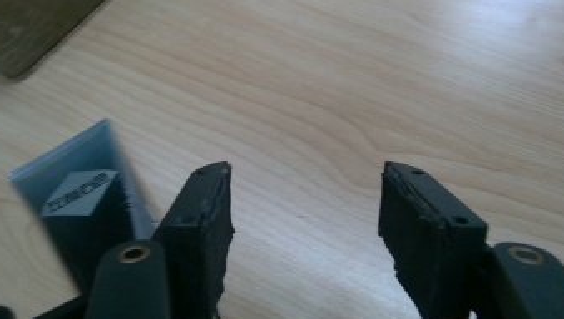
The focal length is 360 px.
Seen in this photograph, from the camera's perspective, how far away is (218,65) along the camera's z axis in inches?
9.29

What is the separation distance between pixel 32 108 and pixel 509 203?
0.28 meters

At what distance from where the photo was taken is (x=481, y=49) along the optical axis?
0.23 meters

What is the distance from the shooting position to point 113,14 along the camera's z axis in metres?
0.27

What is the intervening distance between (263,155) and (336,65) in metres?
0.08

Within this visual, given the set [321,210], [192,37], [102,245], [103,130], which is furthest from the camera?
[192,37]

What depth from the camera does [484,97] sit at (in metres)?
0.21

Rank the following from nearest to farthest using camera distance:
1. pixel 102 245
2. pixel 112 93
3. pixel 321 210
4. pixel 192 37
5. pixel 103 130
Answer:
pixel 102 245 < pixel 321 210 < pixel 103 130 < pixel 112 93 < pixel 192 37

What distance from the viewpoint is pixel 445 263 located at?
0.07 m

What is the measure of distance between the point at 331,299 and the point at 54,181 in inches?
5.89

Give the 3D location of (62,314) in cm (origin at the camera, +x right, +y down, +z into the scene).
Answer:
(-3.8, 2.7, 6.0)

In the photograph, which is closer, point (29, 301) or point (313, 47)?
point (29, 301)

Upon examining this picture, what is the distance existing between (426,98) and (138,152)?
169mm

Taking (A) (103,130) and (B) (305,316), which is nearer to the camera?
(B) (305,316)

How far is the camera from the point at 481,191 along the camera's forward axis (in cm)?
18.0

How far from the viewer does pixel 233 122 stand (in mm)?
212

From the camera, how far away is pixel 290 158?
0.20m

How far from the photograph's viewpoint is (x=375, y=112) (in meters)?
0.21

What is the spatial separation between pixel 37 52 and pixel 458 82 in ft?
0.90

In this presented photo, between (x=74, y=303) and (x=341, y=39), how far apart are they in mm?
220

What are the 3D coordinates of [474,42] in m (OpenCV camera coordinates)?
(0.121, -0.074, 0.230)

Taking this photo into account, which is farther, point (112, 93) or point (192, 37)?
point (192, 37)

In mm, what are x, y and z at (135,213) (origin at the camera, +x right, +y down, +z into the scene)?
(-69, 26, 168)
